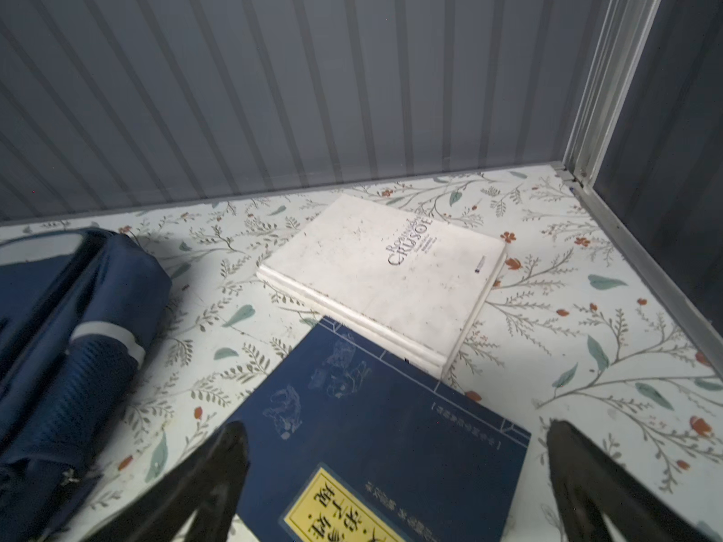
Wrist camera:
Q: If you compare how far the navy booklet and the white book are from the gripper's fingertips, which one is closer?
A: The navy booklet
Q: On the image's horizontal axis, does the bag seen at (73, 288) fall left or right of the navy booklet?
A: Left
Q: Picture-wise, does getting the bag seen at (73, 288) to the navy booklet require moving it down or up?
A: Down
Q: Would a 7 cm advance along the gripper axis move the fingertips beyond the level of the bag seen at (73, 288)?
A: No
